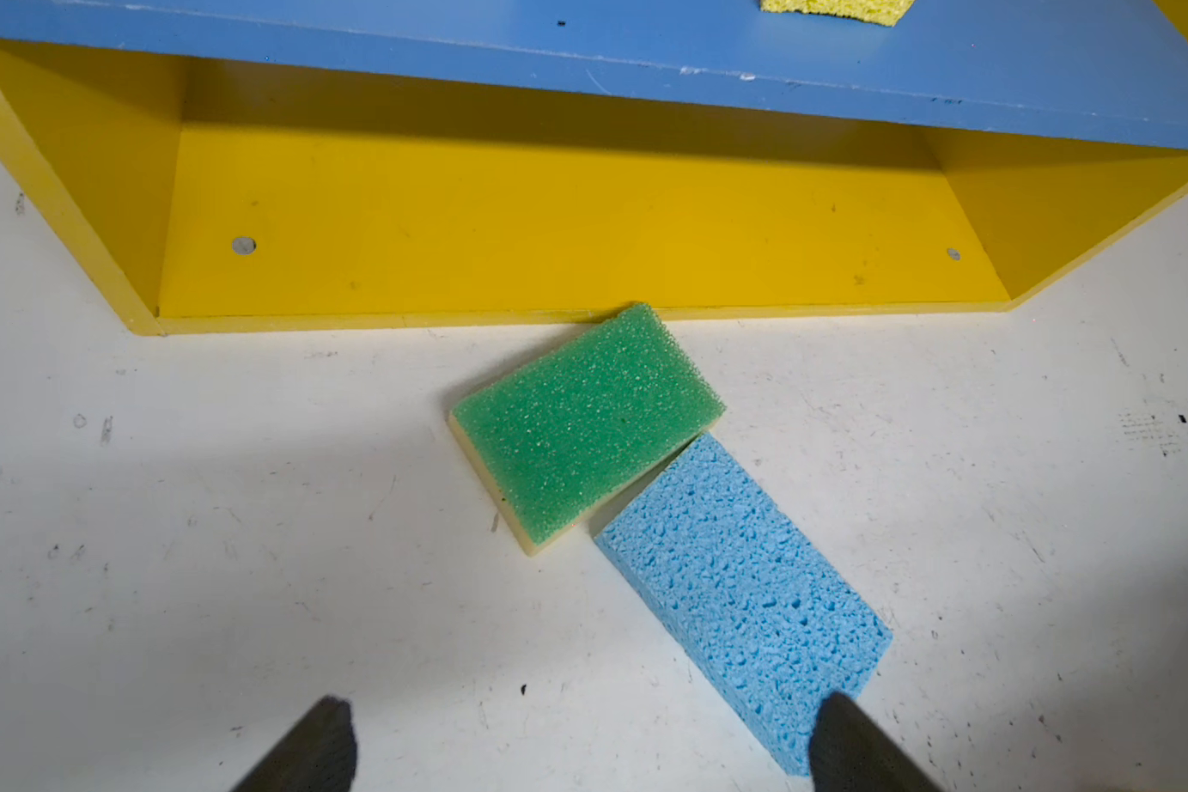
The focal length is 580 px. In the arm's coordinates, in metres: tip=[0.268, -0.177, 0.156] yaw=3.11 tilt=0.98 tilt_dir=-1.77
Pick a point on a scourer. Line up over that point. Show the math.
Scourer: pixel (579, 420)
Where the gripper would land: (478, 724)
Error right in the picture ≈ 0.035 m
Error up in the picture ≈ 0.113 m
Picture right, in the arm's axes = (cos(yaw), sin(yaw)) = (cos(3.11), sin(3.11)) = (-1.000, 0.032)
Picture up, in the arm's axes = (-sin(yaw), cos(yaw)) = (-0.032, -1.000)
Move = error right × picture right + error up × picture up = 0.035 × (-1.000, 0.032) + 0.113 × (-0.032, -1.000) = (-0.039, -0.112) m
Target = tip + move = (0.268, -0.177) + (-0.039, -0.112) = (0.229, -0.289) m
Distance to move = √((-0.039)² + (-0.112)²) = 0.119 m
Lined up before the move (within 0.02 m)? 0.119 ≥ 0.02, so no
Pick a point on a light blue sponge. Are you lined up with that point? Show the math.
Light blue sponge: pixel (751, 600)
Where the gripper would land: (478, 724)
Error right in the picture ≈ 0.113 m
Error up in the picture ≈ 0.044 m
Picture right, in the arm's axes = (cos(yaw), sin(yaw)) = (cos(3.11), sin(3.11)) = (-1.000, 0.032)
Picture up, in the arm's axes = (-sin(yaw), cos(yaw)) = (-0.032, -1.000)
Move = error right × picture right + error up × picture up = 0.113 × (-1.000, 0.032) + 0.044 × (-0.032, -1.000) = (-0.114, -0.040) m
Target = tip + move = (0.268, -0.177) + (-0.114, -0.040) = (0.154, -0.217) m
Distance to move = √((-0.114)² + (-0.040)²) = 0.121 m
Lined up (within 0.02 m)? 0.121 ≥ 0.02, so no
